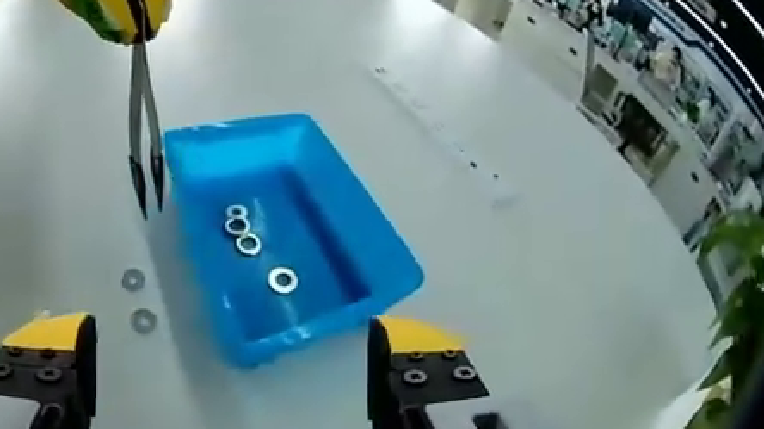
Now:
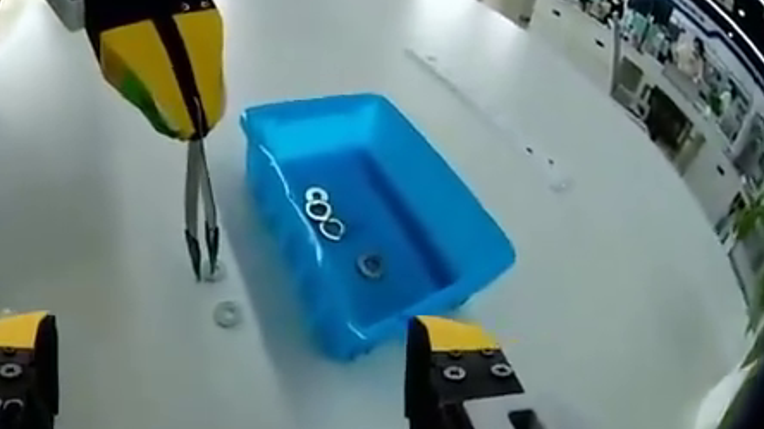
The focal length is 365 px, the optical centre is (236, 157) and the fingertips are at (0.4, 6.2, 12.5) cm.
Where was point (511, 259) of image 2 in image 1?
[420, 280]
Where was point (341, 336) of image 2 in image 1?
[246, 348]
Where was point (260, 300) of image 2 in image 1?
[175, 310]
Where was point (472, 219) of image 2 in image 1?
[383, 239]
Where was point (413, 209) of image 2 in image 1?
[332, 226]
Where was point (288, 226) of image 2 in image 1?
[205, 242]
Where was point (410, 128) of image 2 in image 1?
[331, 148]
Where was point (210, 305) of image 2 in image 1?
[129, 311]
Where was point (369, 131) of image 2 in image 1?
[294, 150]
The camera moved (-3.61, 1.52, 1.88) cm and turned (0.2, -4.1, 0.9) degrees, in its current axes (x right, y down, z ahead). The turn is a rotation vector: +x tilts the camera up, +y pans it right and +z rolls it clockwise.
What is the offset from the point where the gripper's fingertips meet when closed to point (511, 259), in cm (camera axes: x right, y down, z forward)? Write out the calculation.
In image 1: (420, 280)
Lens distortion: too large to triangulate
Depth ≈ 15.8 cm
Right of the camera ≈ 15.7 cm
Down from the camera ≈ 5.8 cm
From the fingertips = (right, down, depth) - fingertips = (15.7, 5.8, 15.8) - (0.4, 6.2, 12.5) = (15.3, -0.4, 3.3) cm
Would the fingertips close on that exact spot? no
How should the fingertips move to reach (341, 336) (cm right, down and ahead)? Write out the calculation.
In image 1: (246, 348)
Lens distortion: too large to triangulate
Depth ≈ 15.0 cm
Right of the camera ≈ 4.9 cm
Down from the camera ≈ 8.3 cm
From the fingertips = (right, down, depth) - fingertips = (4.9, 8.3, 15.0) - (0.4, 6.2, 12.5) = (4.5, 2.1, 2.5) cm
Would the fingertips close on that exact spot? no
